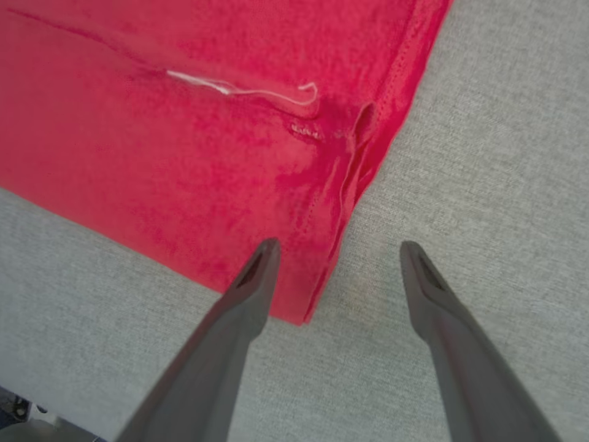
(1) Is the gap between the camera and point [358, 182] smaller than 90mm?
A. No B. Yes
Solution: A
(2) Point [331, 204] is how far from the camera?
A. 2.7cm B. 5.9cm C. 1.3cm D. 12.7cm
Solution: D
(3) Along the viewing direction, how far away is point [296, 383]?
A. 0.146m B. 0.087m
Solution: A
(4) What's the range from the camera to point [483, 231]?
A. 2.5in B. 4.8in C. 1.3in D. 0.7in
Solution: B
